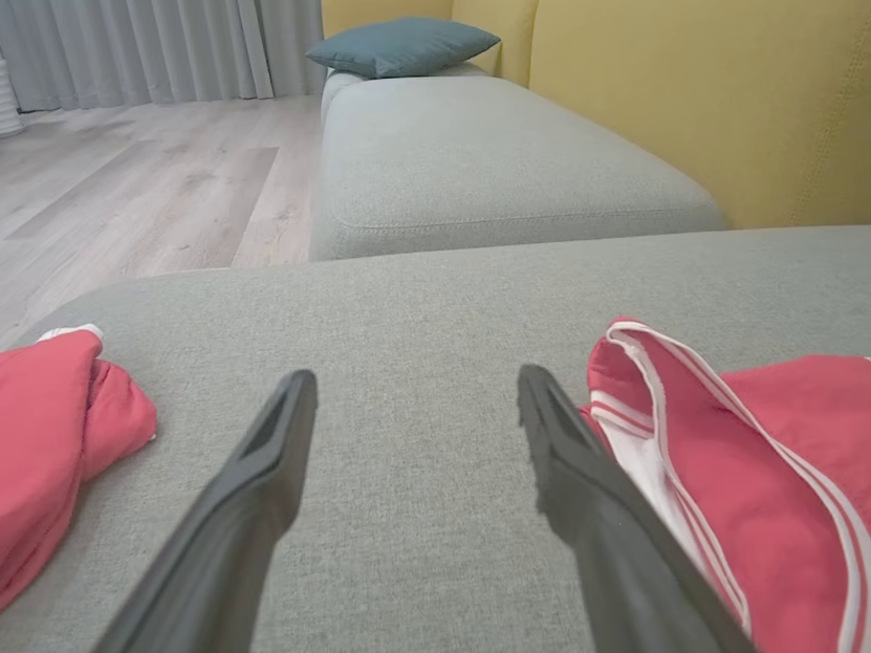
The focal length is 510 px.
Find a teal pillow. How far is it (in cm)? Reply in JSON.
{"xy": [401, 47], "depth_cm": 155.6}
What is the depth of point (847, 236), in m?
0.476
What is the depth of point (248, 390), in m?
0.305
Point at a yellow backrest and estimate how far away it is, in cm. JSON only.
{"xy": [821, 68], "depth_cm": 57.4}
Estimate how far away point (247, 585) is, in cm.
6.9
